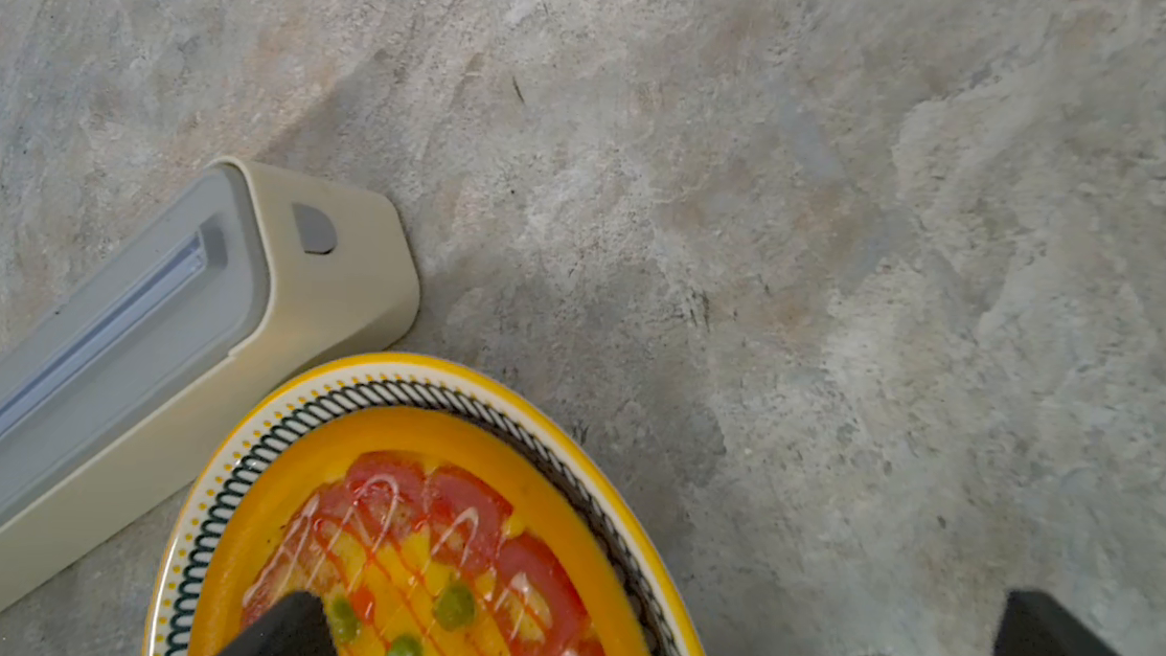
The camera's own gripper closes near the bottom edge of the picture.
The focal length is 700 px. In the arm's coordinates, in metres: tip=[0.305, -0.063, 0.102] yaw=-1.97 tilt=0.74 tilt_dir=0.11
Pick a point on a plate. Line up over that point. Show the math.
Plate: pixel (362, 382)
Spot straight below the gripper: (833, 498)
Offset right in the picture ≈ -0.131 m
Offset up in the picture ≈ 0.026 m
Picture right, in the arm's axes = (cos(yaw), sin(yaw)) = (cos(-1.97), sin(-1.97)) = (-0.389, -0.921)
Picture up, in the arm's axes = (-sin(yaw), cos(yaw)) = (0.921, -0.389)
Move = offset right × picture right + offset up × picture up = -0.131 × (-0.389, -0.921) + 0.026 × (0.921, -0.389) = (0.075, 0.111) m
Target = tip + move = (0.305, -0.063) + (0.075, 0.111) = (0.380, 0.048) m
Length of the move = √(0.075² + 0.111²) = 0.134 m
Already lined up (within 0.02 m)? 0.134 ≥ 0.02, so no
